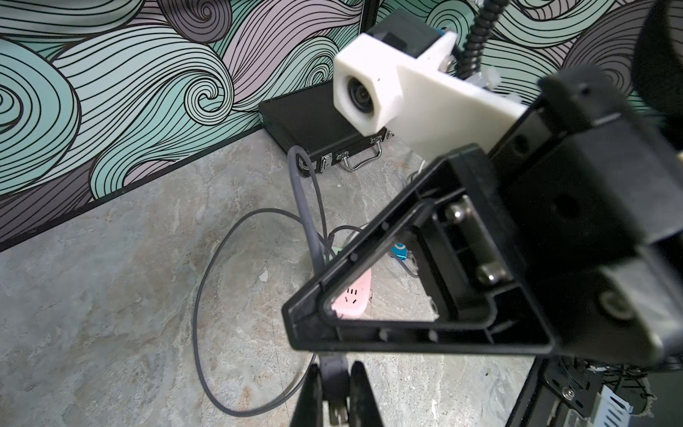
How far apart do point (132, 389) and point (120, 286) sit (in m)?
0.15

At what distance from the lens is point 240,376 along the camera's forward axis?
1.161 ft

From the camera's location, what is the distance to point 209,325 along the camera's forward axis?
1.268ft

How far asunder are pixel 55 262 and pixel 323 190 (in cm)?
47.7

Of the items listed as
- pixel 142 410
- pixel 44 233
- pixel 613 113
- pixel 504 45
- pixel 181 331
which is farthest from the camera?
pixel 504 45

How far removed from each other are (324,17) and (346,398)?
30.20 inches

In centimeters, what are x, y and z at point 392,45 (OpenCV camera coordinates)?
(2.3, -7.2, 12.3)

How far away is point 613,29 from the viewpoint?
0.47m

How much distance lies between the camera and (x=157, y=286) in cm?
41.1

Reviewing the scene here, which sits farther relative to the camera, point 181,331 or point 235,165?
point 235,165

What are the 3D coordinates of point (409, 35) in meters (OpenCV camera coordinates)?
(0.031, -0.077, 0.124)

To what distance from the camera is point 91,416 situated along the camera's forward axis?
1.018 feet

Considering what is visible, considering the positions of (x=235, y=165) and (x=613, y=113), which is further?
(x=235, y=165)

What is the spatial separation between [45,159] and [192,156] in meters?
0.23

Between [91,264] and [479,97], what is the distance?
580 millimetres

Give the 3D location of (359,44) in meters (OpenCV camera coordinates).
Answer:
(0.008, -0.076, 0.128)

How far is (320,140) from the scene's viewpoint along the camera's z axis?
1.829ft

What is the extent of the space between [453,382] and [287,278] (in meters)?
0.30

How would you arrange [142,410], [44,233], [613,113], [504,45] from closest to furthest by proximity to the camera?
[613,113] < [142,410] < [44,233] < [504,45]

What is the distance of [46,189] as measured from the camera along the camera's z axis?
1.439 feet

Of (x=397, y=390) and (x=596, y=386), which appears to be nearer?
(x=397, y=390)

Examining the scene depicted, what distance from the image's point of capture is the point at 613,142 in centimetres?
6.9

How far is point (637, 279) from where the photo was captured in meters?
0.06
